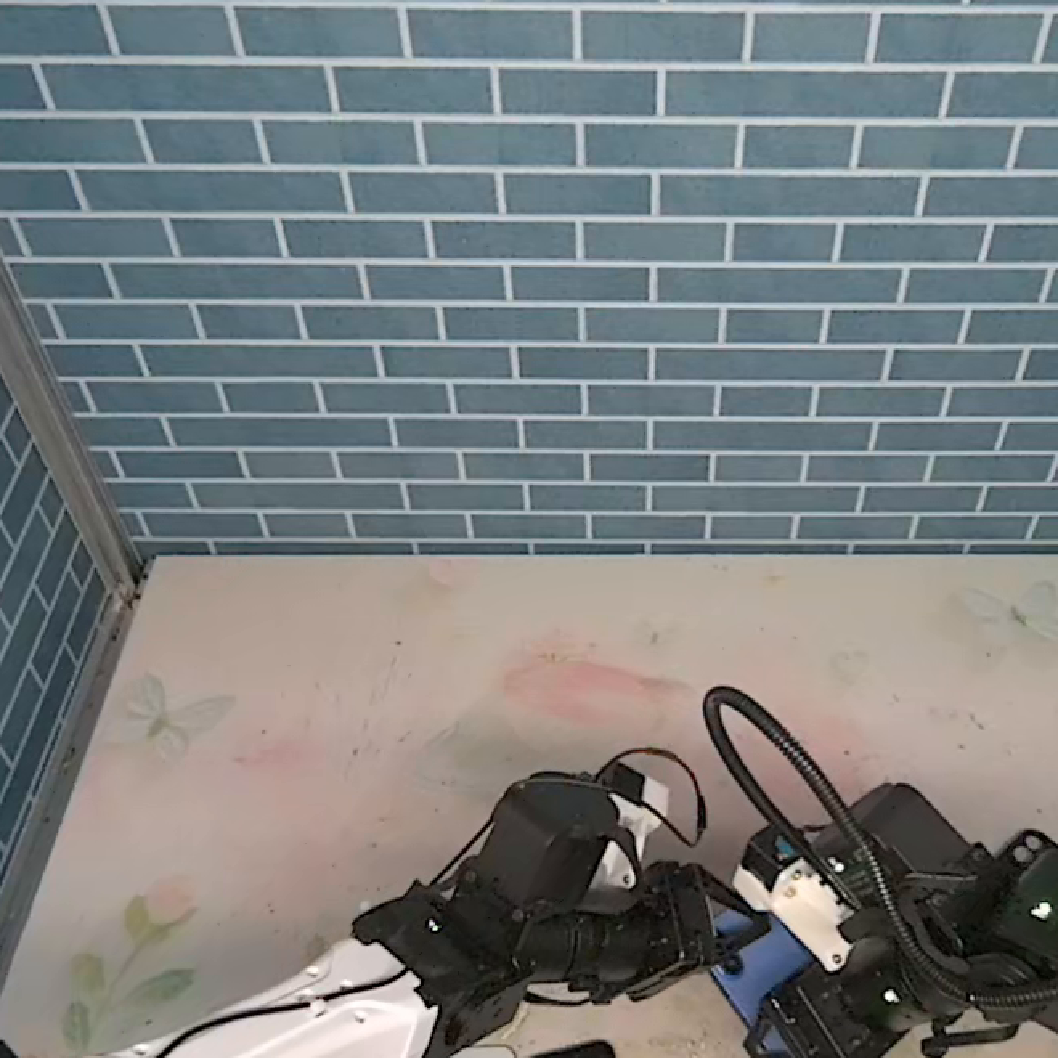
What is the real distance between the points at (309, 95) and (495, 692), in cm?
53.0
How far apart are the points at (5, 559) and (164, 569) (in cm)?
19.3
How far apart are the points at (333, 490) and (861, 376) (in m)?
0.535
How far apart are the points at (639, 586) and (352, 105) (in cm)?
53.1
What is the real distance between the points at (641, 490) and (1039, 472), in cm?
40.0
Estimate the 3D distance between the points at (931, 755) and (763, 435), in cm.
34.5
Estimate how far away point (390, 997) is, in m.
0.573
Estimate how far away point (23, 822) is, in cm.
109.2
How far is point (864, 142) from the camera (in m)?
0.926
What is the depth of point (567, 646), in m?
1.172
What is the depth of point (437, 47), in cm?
87.1
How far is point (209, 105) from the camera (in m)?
0.904
